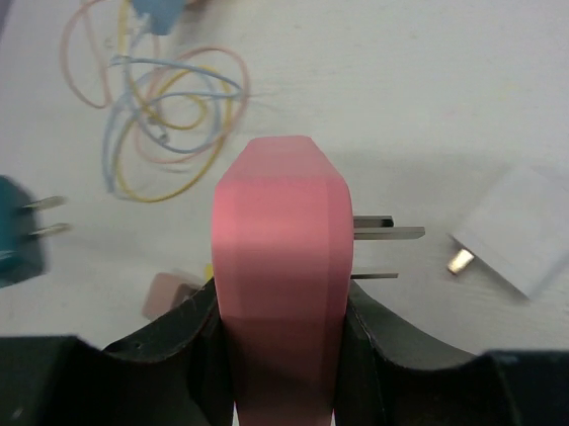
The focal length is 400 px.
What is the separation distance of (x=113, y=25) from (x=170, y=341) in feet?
1.756

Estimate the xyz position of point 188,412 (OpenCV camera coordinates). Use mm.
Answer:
(-17, 35, 68)

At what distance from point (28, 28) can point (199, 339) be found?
0.724 m

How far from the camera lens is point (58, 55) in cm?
55.3

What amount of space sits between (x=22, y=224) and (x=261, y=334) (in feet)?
0.406

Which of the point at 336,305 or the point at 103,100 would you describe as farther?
the point at 103,100

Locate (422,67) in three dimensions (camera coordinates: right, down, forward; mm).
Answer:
(101, -106, 291)

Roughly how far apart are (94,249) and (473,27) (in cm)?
39.7

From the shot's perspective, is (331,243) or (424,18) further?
(424,18)

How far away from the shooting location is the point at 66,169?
1.563ft

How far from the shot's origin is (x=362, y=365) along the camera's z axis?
7.3 cm

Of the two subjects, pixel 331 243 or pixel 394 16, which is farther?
pixel 394 16

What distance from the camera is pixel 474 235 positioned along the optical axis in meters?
0.219

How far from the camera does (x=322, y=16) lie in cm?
34.7

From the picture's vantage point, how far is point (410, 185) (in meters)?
0.274

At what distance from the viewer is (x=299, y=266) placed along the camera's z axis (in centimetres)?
8.4

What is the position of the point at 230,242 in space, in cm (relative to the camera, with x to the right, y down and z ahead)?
(-1.1, 0.6, 8.2)

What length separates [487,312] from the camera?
23.3cm

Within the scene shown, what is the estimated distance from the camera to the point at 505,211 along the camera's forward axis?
0.214 m

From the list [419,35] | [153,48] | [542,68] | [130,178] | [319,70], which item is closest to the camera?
[542,68]

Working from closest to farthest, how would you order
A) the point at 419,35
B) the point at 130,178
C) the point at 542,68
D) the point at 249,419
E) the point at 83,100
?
the point at 249,419 < the point at 542,68 < the point at 419,35 < the point at 130,178 < the point at 83,100

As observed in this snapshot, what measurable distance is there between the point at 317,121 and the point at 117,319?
0.260 m

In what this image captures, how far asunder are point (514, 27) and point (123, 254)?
1.240 ft
